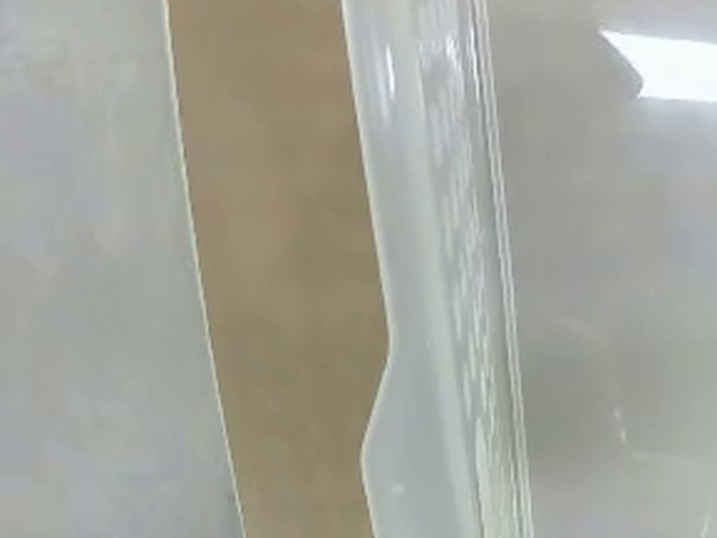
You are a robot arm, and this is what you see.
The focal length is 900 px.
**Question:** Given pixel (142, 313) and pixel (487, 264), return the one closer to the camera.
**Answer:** pixel (487, 264)

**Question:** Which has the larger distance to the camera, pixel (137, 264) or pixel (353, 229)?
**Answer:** pixel (137, 264)

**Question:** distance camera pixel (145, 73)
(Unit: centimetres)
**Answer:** 105.7 centimeters

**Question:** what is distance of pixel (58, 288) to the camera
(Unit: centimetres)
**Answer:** 116.8 centimeters

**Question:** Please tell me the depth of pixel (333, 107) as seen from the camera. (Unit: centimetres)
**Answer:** 17.2 centimeters

